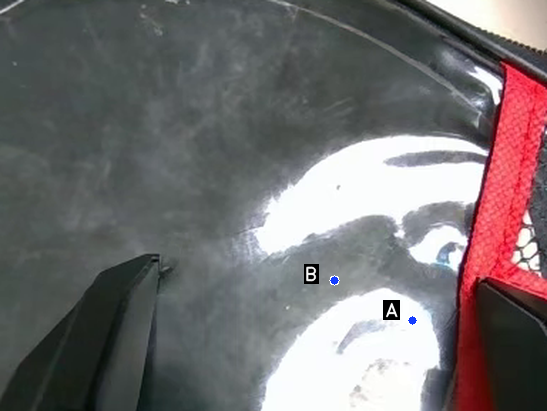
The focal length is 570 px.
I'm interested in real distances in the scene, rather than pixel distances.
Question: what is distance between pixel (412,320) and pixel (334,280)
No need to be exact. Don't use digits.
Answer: Two centimetres

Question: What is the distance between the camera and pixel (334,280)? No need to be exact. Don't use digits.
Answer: Thirteen centimetres

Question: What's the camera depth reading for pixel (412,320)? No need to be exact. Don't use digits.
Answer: Thirteen centimetres

